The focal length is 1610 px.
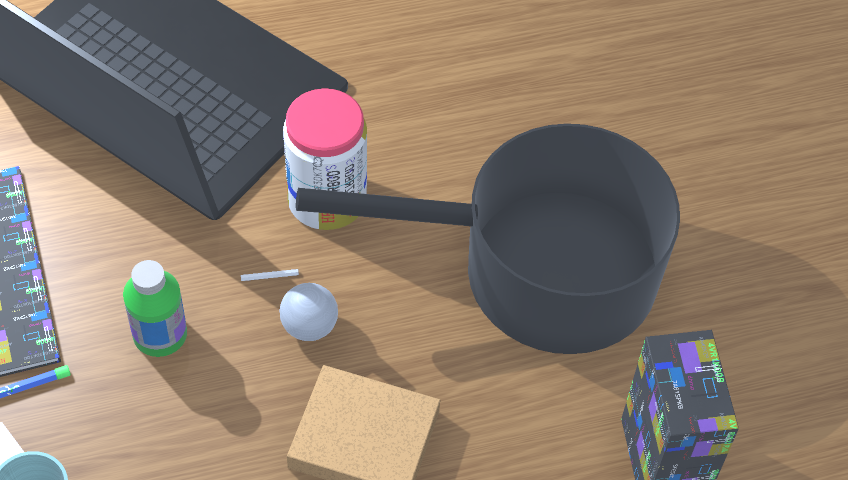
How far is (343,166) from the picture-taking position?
1559mm

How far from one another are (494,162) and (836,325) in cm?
38.1

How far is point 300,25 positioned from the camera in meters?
1.800

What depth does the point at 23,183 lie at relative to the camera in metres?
1.668

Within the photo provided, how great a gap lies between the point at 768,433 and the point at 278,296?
49.7cm

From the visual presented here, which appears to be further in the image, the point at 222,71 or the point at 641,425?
the point at 222,71

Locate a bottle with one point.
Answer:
(155, 310)

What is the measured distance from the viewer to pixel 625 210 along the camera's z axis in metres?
1.660

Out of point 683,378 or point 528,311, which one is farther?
point 528,311

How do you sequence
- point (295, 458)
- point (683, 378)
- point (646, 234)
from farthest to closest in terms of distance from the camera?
point (646, 234) → point (295, 458) → point (683, 378)

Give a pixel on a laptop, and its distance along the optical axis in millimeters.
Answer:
(180, 66), 1746 millimeters

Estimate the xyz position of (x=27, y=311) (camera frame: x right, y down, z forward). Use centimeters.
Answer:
(-38.8, 7.0, 157.4)

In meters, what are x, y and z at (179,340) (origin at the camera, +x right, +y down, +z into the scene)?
(-0.237, 0.097, 1.559)

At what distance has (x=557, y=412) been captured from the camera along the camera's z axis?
1544 mm

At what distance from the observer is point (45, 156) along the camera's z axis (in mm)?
1690

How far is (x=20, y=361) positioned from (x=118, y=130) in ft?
0.817

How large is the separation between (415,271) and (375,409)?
17.7 cm

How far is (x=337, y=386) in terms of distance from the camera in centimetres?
152.1

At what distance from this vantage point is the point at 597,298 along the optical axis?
1.489 metres
